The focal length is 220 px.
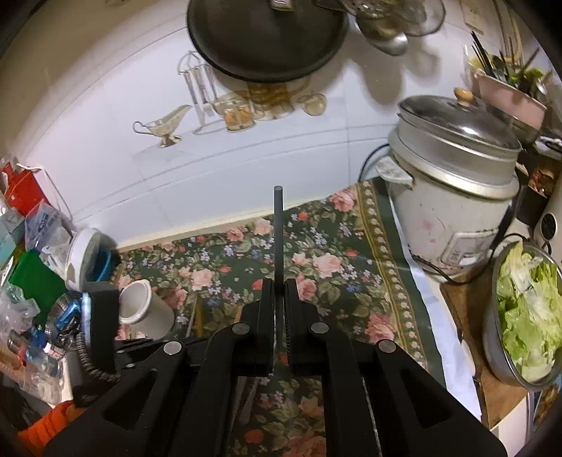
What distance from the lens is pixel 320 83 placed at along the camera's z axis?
1.019ft

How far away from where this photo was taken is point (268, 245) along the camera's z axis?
0.476 metres

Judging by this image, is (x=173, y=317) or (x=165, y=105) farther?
(x=173, y=317)

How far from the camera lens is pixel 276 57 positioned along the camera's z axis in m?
0.235

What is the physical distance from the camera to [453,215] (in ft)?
0.738

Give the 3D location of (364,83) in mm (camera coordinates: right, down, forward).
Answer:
(166, -275, 305)

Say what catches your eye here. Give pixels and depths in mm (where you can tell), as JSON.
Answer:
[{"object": "floral cloth", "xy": [316, 253], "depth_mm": 432}, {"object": "rice cooker", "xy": [453, 197], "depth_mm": 211}, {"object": "dark grey chopstick", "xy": [278, 232]}]

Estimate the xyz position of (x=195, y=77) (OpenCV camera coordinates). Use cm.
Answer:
(-13.8, -26.9, 28.9)

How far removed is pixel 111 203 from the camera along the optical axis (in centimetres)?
44.7

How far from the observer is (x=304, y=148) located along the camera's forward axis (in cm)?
40.0

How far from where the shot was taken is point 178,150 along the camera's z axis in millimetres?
383

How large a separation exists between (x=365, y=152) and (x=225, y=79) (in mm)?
311

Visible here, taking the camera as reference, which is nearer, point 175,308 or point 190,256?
point 175,308

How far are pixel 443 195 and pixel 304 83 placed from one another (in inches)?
11.32

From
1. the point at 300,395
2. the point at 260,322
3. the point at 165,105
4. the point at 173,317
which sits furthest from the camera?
the point at 173,317

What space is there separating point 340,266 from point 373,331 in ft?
0.470

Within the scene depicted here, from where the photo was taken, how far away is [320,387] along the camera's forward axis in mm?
246

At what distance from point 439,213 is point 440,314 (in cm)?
17.6
